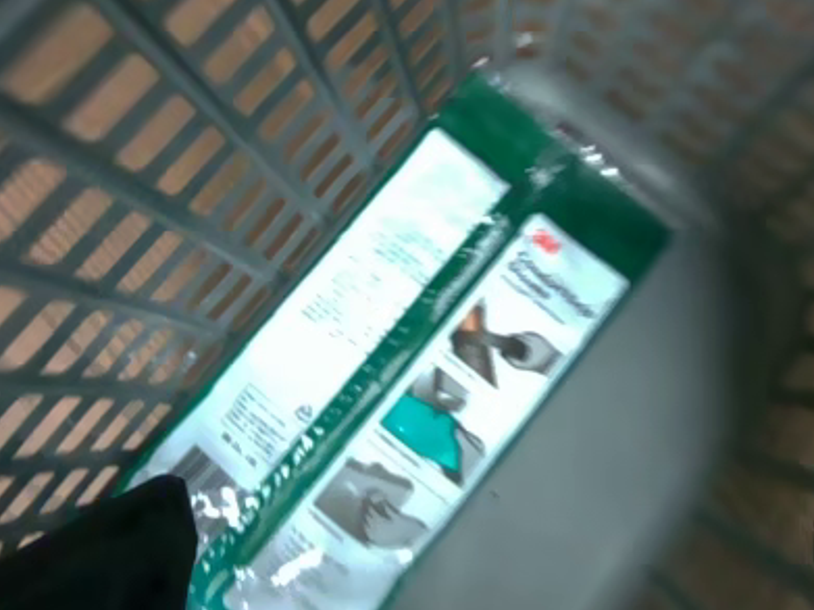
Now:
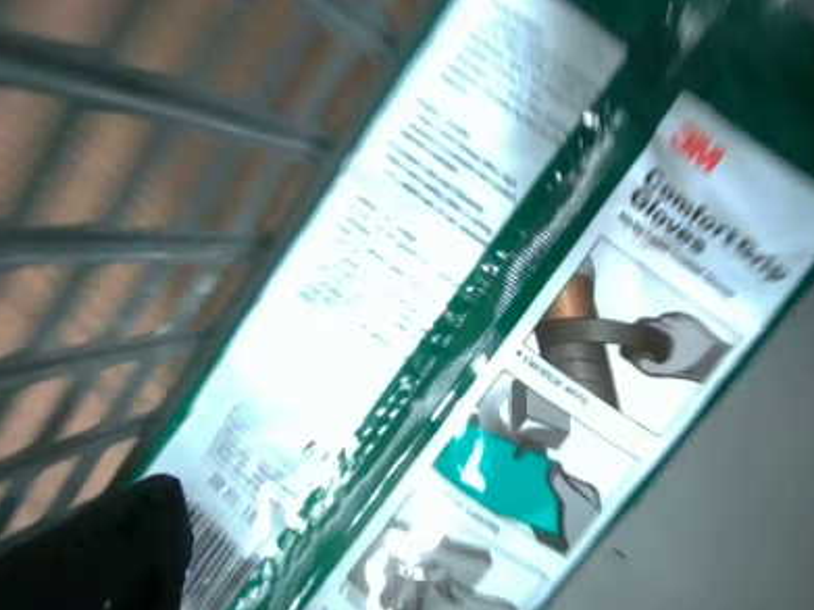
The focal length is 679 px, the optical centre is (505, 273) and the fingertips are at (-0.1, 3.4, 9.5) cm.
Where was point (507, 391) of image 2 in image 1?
[431, 374]
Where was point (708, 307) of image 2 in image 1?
[550, 330]
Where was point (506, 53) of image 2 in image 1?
[442, 182]
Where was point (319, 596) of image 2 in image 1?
[294, 516]
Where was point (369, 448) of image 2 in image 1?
[340, 412]
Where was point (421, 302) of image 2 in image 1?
[381, 319]
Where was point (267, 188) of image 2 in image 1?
[296, 239]
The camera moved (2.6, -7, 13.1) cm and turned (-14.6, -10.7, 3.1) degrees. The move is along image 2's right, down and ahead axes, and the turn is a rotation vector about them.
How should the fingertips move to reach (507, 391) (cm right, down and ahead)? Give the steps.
Same point in image 1: (431, 374)
Lens distortion: small
With the camera's turn undone = (431, 374) rotated by (14.6, 10.7, -3.1) degrees = (560, 200)
Shift in y = 200 - 391 = -191 px
Pixels from centre = 200 - 273 = -73 px
Depth = (focal length * move down - pixels from centre * move ahead) / shift = (679 * (-7) - (-73) * 13.1) / (-191) = (-4753 - (-956.3)) / (-191) = -3796.7 / (-191) = 19.9 cm
Right of the camera = (x - centre x) * depth / focal length = (507 - 505) * 19.9 / 679 = 0.1 cm
Down from the camera = (y - centre y) * depth / focal length = (391 - 273) * 19.9 / 679 = 3.5 cm
Offset = (right, down, depth) - fingertips = (0.1, 3.5, 19.9) - (-0.1, 3.4, 9.5) = (0.2, 0.1, 10.4) cm
If I closed now, would that point be between the fingertips? no
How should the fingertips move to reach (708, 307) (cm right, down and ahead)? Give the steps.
Same point in image 1: (550, 330)
Lens distortion: small
With the camera's turn undone = (550, 330) rotated by (14.6, 10.7, -3.1) degrees = (681, 148)
Shift in y = 148 - 307 = -159 px
Pixels from centre = 148 - 273 = -125 px
Depth = (focal length * move down - pixels from centre * move ahead) / shift = (679 * (-7) - (-125) * 13.1) / (-159) = (-4753 - (-1637.5)) / (-159) = -3115.5 / (-159) = 19.6 cm
Right of the camera = (x - centre x) * depth / focal length = (708 - 505) * 19.6 / 679 = 5.9 cm
Down from the camera = (y - centre y) * depth / focal length = (307 - 273) * 19.6 / 679 = 1.0 cm
Offset = (right, down, depth) - fingertips = (5.9, 1.0, 19.6) - (-0.1, 3.4, 9.5) = (6.0, -2.4, 10.1) cm
If I closed now, would that point be between the fingertips? no
